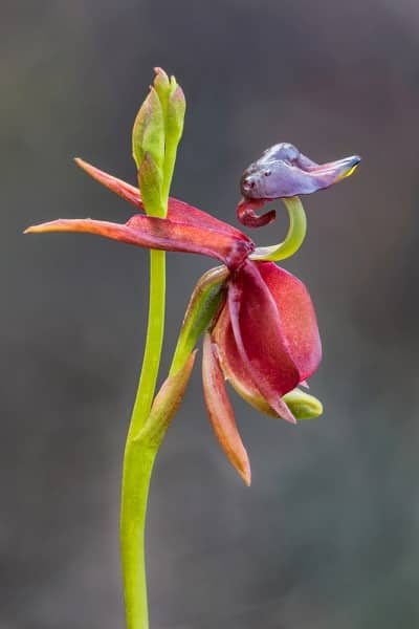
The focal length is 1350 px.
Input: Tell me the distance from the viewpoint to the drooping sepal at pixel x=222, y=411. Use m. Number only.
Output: 0.086
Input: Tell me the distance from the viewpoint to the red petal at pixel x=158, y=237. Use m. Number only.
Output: 0.084
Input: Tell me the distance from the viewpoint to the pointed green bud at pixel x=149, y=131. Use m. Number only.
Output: 0.085
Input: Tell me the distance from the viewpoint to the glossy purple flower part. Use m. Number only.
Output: 0.085
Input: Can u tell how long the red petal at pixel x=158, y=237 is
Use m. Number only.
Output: 0.014
